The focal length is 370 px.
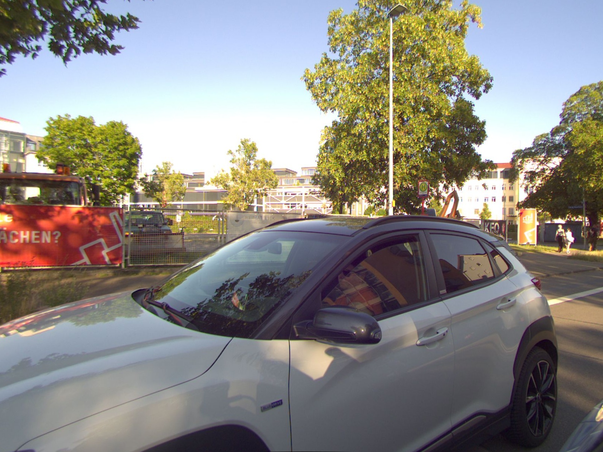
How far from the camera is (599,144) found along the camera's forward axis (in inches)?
823

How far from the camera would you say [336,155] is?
16949mm

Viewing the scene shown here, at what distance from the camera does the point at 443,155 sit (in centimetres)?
1748

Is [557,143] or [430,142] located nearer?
[430,142]

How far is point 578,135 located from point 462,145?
9.02 meters

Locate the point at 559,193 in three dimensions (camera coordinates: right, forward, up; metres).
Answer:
(27.62, 39.74, 3.41)

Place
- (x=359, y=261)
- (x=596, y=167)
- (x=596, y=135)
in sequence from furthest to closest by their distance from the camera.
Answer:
(x=596, y=167), (x=596, y=135), (x=359, y=261)

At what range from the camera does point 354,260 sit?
12.0 feet

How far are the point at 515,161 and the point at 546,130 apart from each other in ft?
13.6

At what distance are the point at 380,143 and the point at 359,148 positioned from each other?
3.80 ft

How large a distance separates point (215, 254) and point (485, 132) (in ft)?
50.5

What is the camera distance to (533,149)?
1509 inches

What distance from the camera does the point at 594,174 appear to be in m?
24.0

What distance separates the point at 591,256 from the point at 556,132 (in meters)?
24.7

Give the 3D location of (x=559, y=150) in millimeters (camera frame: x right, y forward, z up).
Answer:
(24947, 35888, 7026)

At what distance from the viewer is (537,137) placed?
38.8 metres

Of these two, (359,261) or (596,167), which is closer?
(359,261)

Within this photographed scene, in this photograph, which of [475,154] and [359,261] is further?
[475,154]

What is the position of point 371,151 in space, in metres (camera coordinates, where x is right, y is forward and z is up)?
(3.01, 15.93, 3.05)

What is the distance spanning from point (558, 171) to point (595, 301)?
124ft

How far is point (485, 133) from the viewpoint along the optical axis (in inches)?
592

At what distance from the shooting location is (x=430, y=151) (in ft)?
59.7

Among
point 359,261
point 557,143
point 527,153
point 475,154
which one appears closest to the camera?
point 359,261
